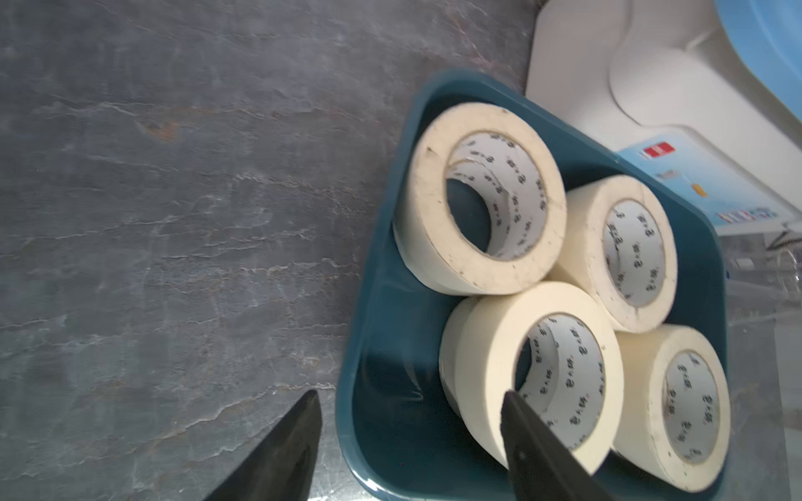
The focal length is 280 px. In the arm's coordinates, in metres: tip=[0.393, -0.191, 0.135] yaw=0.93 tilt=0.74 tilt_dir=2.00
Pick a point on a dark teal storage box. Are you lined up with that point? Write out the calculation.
Dark teal storage box: at (421, 426)
Going straight down, the gripper lands at: (340, 347)
Error right in the picture ≈ 0.057 m
Error up in the picture ≈ -0.053 m
Picture right, in the arm's axes = (cos(yaw), sin(yaw)) = (cos(0.93), sin(0.93)) = (0.598, 0.802)
Picture up, in the arm's axes = (-sin(yaw), cos(yaw)) = (-0.802, 0.598)
Move = error right · picture right + error up · picture up = 0.057 · (0.598, 0.802) + (-0.053) · (-0.802, 0.598) = (0.077, 0.014) m
New position = tip + move = (0.393, -0.191) + (0.077, 0.014) = (0.470, -0.177) m
Length of the move = √(0.077² + 0.014²) = 0.078 m
Lined up (within 0.02 m)? 0.078 ≥ 0.02, so no
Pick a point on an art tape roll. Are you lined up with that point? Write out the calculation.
Art tape roll: at (480, 147)
Going straight down, the gripper lands at: (340, 347)
Error right in the picture ≈ 0.082 m
Error up in the picture ≈ 0.134 m
Picture right, in the arm's axes = (cos(yaw), sin(yaw)) = (cos(0.93), sin(0.93)) = (0.598, 0.802)
Picture up, in the arm's axes = (-sin(yaw), cos(yaw)) = (-0.802, 0.598)
Move = error right · picture right + error up · picture up = 0.082 · (0.598, 0.802) + 0.134 · (-0.802, 0.598) = (-0.058, 0.146) m
New position = tip + move = (0.393, -0.191) + (-0.058, 0.146) = (0.335, -0.045) m
Length of the move = √((-0.058)² + 0.146²) = 0.157 m
Lined up (within 0.02 m)? 0.157 ≥ 0.02, so no
